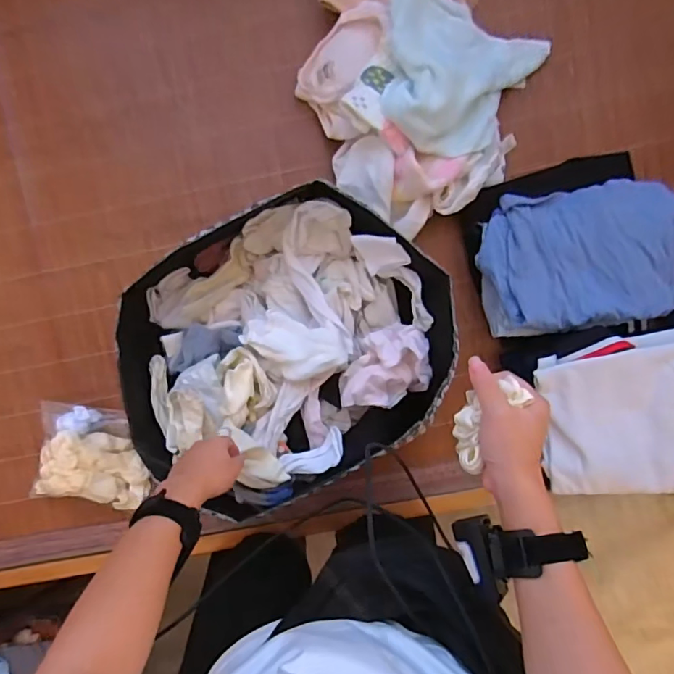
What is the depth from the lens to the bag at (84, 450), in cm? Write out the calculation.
Edge pixels: (31, 486), (152, 486)
Actual size across the view ≈ 19.5 cm
Size in the image = 152 - 31 = 121 px
Focal length ≈ 500 px
Distance from the camera = focal length · actual size / size in the image = 500 · 19.5 / 121 = 80.6 cm
